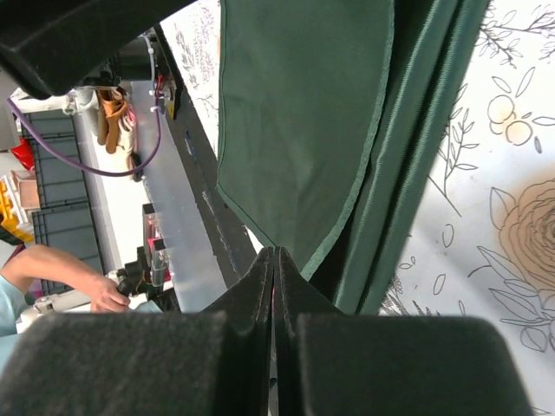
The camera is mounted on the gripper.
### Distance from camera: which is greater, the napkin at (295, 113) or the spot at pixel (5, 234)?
spot at pixel (5, 234)

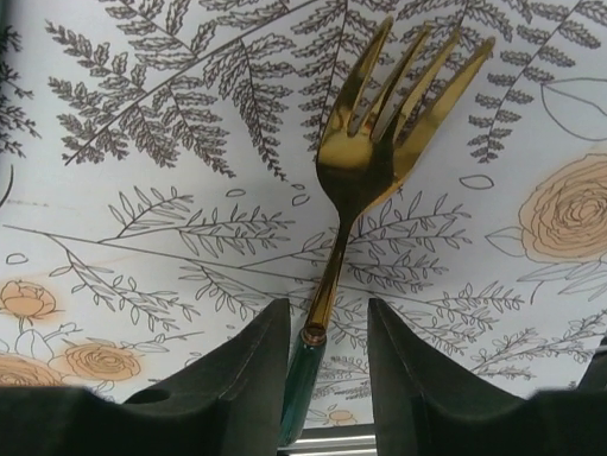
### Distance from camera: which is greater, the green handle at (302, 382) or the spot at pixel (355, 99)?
green handle at (302, 382)

